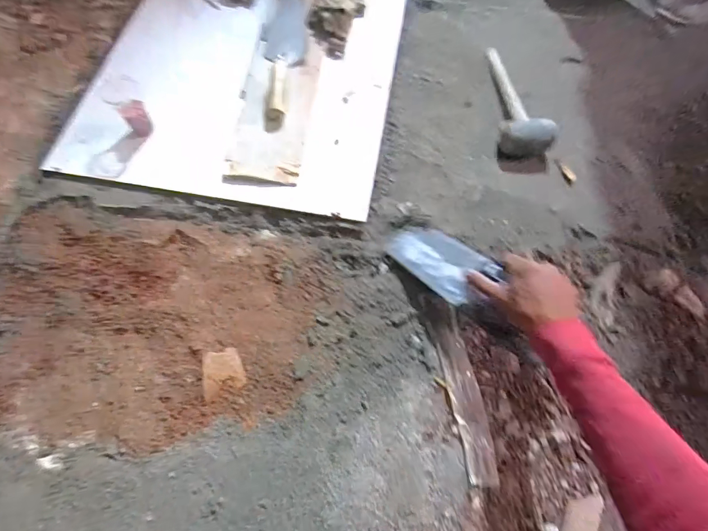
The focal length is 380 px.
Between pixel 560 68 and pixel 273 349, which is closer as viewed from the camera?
pixel 273 349

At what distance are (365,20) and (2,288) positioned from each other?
2.928 feet

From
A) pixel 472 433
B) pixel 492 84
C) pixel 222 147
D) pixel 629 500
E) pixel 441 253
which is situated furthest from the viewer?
pixel 492 84

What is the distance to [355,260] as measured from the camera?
2.146ft

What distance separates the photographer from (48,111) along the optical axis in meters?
0.743

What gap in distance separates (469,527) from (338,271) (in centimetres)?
40.6

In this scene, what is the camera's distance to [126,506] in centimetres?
49.0

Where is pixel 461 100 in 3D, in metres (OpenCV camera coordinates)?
(0.223, -0.343, 0.802)

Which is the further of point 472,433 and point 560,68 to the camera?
point 560,68

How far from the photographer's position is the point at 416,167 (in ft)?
2.425

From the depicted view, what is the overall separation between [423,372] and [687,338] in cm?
43.2

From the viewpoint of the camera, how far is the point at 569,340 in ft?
1.446

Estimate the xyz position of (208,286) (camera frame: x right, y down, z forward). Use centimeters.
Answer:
(-24.3, 3.5, 63.0)

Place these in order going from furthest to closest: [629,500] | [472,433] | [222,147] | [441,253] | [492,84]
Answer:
[492,84] → [222,147] → [441,253] → [472,433] → [629,500]

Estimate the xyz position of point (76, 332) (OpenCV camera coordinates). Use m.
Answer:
(-0.443, 0.107, 0.595)

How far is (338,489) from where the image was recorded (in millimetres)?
512

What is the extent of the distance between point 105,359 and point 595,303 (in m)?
0.797

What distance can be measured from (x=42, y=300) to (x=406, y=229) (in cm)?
62.0

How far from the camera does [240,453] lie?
52.0 centimetres

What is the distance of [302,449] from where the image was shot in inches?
20.56

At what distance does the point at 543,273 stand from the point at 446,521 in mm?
356

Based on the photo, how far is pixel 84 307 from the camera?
0.609 metres

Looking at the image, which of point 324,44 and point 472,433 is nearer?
point 472,433
